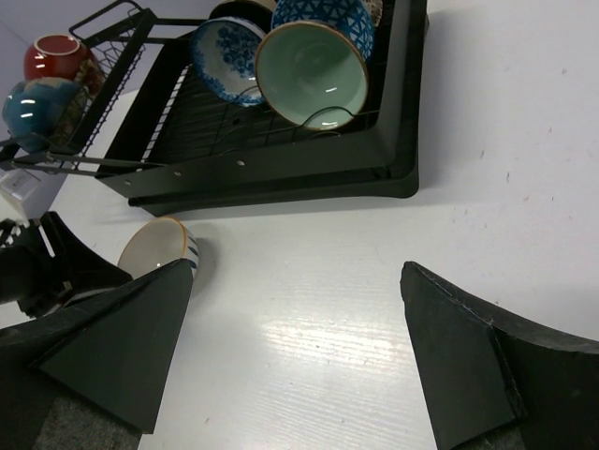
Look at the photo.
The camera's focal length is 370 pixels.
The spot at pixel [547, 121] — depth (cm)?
approximately 35.6 cm
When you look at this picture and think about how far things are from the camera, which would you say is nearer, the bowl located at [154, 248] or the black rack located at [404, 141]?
the black rack
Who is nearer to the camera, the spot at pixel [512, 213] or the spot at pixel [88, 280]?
the spot at pixel [512, 213]
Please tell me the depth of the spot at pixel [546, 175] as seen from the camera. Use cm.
approximately 33.2 cm
